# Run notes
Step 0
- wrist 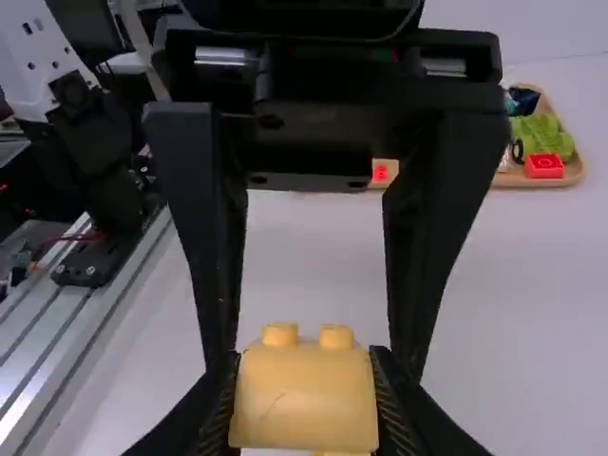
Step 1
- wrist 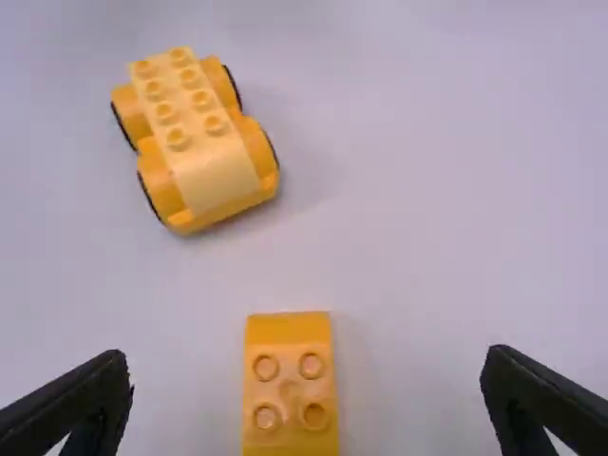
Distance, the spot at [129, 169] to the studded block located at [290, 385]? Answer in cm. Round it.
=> Somewhere around 14 centimetres.
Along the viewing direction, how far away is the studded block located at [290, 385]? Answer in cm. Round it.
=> Depth: 12 centimetres.
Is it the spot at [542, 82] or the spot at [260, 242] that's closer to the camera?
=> That's the spot at [260, 242].
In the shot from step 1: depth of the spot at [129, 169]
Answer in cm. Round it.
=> It's 20 centimetres away.
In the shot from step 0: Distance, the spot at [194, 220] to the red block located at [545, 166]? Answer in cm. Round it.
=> 45 centimetres or so.
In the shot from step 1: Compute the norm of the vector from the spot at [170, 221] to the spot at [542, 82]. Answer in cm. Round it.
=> Around 23 centimetres, point to point.
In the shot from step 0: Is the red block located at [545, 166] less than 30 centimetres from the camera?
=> No.
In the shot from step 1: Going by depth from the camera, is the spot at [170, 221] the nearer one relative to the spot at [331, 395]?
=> No.
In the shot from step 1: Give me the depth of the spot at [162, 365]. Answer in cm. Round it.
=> The depth is 15 centimetres.
